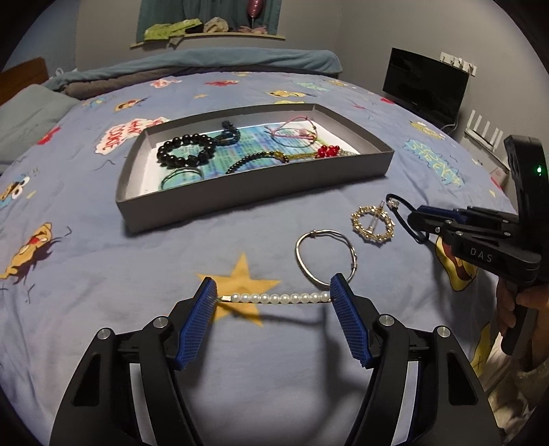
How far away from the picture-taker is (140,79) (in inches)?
27.46

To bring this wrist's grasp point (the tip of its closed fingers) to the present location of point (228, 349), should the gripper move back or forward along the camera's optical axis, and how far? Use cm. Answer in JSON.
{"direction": "back", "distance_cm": 2.2}

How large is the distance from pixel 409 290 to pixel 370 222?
0.069m

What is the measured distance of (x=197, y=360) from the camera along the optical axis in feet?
0.328

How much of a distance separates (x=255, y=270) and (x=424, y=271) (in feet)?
0.473

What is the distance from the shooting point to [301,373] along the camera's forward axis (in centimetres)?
10.5

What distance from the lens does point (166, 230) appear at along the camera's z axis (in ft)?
0.512

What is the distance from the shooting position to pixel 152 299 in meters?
0.114

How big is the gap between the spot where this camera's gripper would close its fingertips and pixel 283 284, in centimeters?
1.1

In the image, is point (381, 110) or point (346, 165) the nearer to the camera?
point (346, 165)

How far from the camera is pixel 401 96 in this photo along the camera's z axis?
120.8 cm

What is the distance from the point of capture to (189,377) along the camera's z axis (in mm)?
92

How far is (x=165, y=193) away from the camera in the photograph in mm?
142

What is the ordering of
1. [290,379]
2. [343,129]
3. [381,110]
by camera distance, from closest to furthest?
[290,379], [343,129], [381,110]

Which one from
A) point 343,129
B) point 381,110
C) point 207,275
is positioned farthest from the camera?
point 381,110

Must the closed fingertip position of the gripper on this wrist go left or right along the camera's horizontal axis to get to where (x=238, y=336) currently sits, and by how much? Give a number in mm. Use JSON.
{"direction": "left", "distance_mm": 22}

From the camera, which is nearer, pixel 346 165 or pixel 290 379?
pixel 290 379

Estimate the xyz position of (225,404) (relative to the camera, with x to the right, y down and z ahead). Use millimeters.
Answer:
(-28, 100, 86)

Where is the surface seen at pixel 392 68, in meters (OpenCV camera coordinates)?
(0.960, -1.295, 1.158)

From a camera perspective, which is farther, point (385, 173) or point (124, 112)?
point (124, 112)

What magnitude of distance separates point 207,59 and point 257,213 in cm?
113.2

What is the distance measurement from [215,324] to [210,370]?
30 mm

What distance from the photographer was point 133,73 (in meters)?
0.669

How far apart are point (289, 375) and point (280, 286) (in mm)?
60

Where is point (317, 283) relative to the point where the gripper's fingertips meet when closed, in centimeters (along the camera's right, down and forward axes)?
(2.9, 0.4, 0.9)

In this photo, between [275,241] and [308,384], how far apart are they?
10.3 cm

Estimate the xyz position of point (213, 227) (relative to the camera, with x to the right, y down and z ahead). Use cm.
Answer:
(-4.8, 0.0, 16.0)
